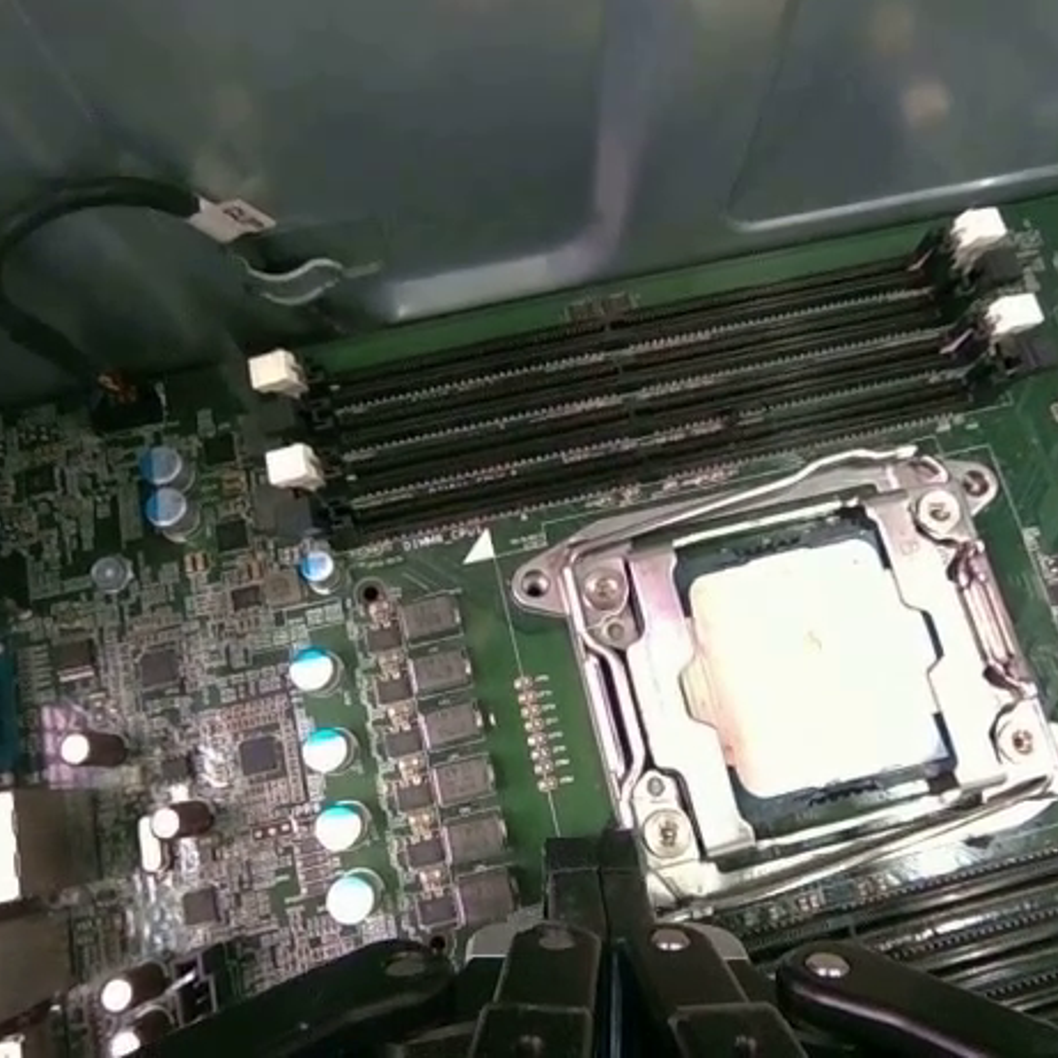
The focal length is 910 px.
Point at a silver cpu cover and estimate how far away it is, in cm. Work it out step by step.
Location: (813, 696)
Opposite edges: (597, 733), (1008, 619)
Size in pixels = √((1008 - 597)² + (733 - 619)²) = 427 px
True size ≈ 8.3 cm
Distance = focal length × true size / size in pixels = 910 × 8.3 / 427 = 17.7 cm
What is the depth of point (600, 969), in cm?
10.5
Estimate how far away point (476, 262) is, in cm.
19.1
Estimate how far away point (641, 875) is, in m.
0.134
